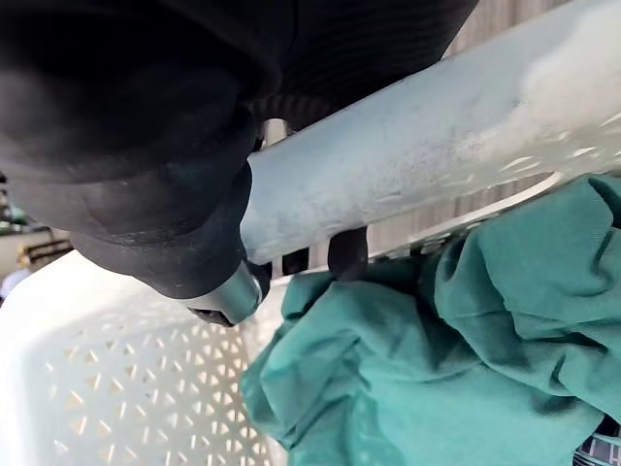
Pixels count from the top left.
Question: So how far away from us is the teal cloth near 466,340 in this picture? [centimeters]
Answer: 12.2 cm

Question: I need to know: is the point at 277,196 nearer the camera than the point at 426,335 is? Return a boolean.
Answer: true

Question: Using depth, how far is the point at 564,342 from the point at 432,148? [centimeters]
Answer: 9.5 cm

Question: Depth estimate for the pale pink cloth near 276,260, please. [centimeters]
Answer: pale pink cloth not visible

